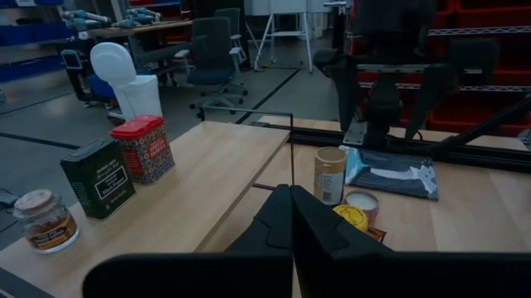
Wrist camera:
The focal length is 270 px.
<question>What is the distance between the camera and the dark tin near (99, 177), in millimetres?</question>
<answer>302</answer>
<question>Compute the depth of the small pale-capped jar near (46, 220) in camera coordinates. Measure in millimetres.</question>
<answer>266</answer>
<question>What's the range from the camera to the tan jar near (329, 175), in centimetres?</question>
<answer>47.7</answer>
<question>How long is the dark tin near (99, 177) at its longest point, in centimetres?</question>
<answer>8.2</answer>
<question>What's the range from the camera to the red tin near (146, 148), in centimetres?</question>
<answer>36.0</answer>
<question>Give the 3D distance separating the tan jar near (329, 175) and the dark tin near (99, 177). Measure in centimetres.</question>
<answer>34.8</answer>
